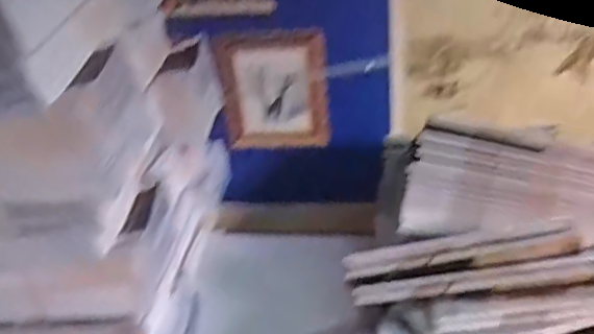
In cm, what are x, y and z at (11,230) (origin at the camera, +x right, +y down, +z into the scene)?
(-22.0, 4.9, 46.5)

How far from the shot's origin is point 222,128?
726mm

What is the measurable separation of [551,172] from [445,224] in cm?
10.2

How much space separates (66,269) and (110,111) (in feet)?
0.43

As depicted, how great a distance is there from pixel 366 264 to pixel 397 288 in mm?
33

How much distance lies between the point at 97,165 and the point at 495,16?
43.4 centimetres

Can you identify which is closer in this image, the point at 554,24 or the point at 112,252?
the point at 112,252

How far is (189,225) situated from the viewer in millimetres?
629

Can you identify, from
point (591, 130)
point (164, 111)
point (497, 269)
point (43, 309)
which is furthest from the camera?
point (591, 130)

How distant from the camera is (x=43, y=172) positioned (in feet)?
1.41

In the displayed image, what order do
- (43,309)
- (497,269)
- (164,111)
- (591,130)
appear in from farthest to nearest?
(591,130)
(164,111)
(43,309)
(497,269)

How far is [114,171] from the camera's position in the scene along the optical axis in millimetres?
452

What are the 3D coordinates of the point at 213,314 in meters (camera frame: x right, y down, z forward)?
(-0.086, 0.152, 0.619)

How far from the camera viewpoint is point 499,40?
64.6 centimetres

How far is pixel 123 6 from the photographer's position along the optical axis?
52.8 centimetres

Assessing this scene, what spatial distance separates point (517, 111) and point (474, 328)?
0.35m

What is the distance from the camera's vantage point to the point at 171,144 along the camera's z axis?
618 millimetres

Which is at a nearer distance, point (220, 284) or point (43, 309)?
point (43, 309)

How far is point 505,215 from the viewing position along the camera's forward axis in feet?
1.69

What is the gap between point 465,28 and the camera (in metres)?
0.64

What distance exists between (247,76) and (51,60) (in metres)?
0.29

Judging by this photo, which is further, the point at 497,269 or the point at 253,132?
the point at 253,132

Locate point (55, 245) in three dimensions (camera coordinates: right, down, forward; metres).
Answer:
(-0.187, 0.061, 0.467)
